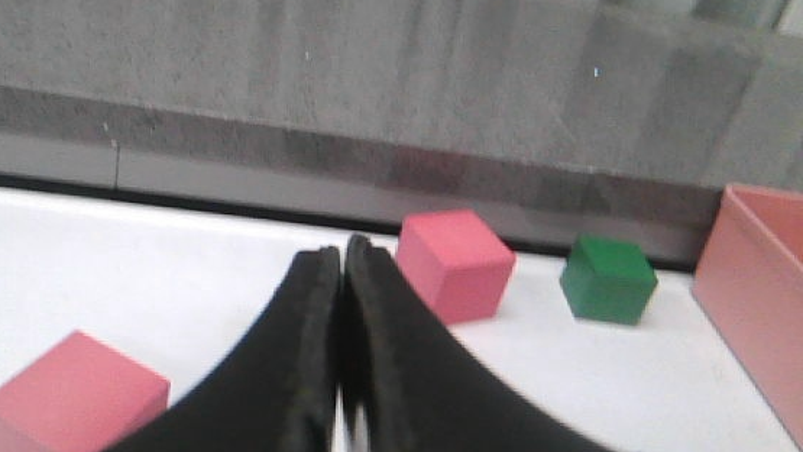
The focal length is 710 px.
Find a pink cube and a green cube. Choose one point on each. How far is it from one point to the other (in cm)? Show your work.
Pink cube: pixel (84, 394), depth: about 33.8 cm
Green cube: pixel (608, 281), depth: about 52.8 cm
Difference across the image: about 31.9 cm
Depth difference = 52.8 - 33.8 = 19.0 cm
Distance = sqrt(difference across the image^2 + depth difference^2) = sqrt(31.9^2 + 19.0^2) = 37.1 cm
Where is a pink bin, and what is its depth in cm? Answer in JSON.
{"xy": [750, 271], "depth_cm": 53.0}
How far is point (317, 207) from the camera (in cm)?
59.4
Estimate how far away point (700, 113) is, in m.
0.739
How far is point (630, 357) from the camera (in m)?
0.519
